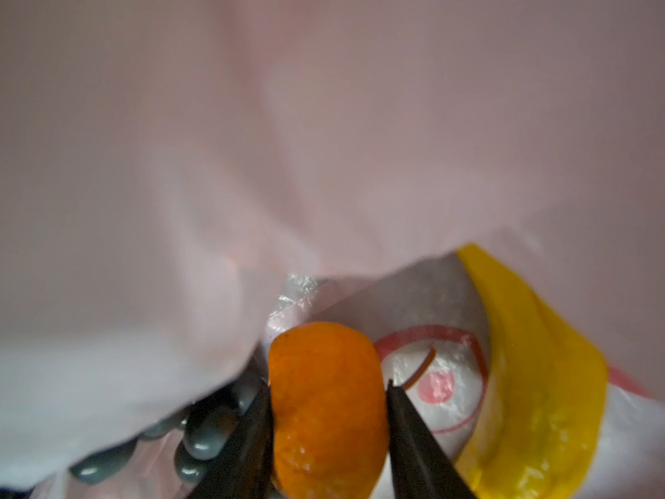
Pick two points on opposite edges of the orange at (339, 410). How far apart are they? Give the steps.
True size ≈ 3.4 cm
Edges: (273, 414), (385, 408)
Size in pixels = √((385 − 273)² + (414 − 408)²) = 112 px
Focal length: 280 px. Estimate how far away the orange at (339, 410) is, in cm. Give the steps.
Distance from the camera = focal length × true size ÷ size in pixels = 280 × 3.4 ÷ 112 = 8.5 cm
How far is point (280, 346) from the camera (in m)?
0.092
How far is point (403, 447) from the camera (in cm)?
7.3
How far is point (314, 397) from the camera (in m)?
0.081
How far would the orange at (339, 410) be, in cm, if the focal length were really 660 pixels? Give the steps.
Distance from the camera = focal length × true size ÷ size in pixels = 660 × 3.4 ÷ 112 = 20.0 cm
